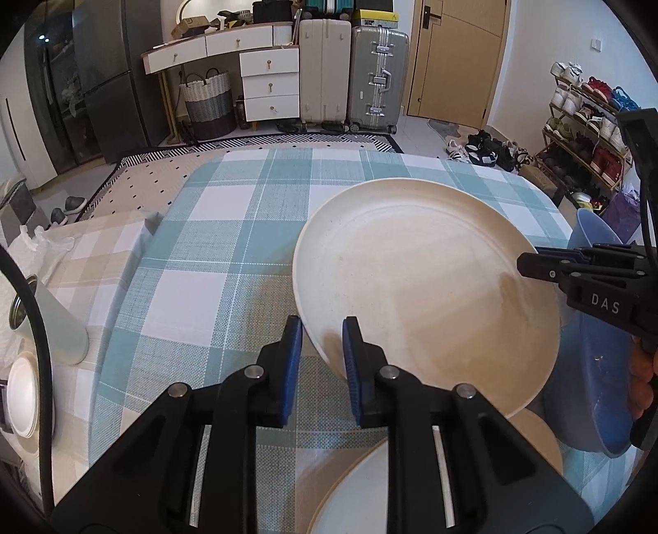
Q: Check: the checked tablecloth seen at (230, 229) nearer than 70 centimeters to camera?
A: Yes.
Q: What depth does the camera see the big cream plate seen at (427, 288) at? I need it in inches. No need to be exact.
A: 8 inches.
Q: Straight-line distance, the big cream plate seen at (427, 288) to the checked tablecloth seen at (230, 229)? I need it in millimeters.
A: 257 millimeters.
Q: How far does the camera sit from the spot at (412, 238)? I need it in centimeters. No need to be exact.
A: 22 centimeters.
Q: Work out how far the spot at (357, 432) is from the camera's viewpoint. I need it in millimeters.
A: 176 millimeters.
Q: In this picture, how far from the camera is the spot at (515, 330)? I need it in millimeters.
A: 162 millimeters.
